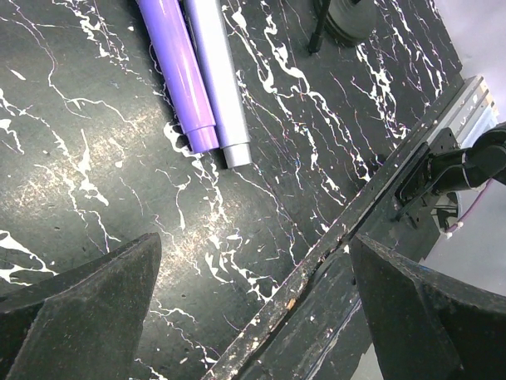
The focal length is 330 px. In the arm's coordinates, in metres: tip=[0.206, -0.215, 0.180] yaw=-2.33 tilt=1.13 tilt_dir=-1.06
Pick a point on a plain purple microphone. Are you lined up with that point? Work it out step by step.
Plain purple microphone: pixel (161, 14)
Where the gripper would land if lowered straight down: (156, 247)
Error right in the image: about -0.020 m
Error up in the image: about 0.195 m
Image right, in the arm's axes = (cos(yaw), sin(yaw)) = (cos(-2.33), sin(-2.33)) = (-0.688, -0.725)
Image up, in the arm's axes = (-sin(yaw), cos(yaw)) = (0.725, -0.688)
Move = error right * image right + error up * image up = -0.020 * (-0.688, -0.725) + 0.195 * (0.725, -0.688) = (0.155, -0.120) m
New position = tip + move = (0.206, -0.215) + (0.155, -0.120) = (0.361, -0.335) m
Length of the move = sqrt(0.155^2 + (-0.120)^2) = 0.196 m
Lined up (within 0.02 m)? 0.196 >= 0.02, so no
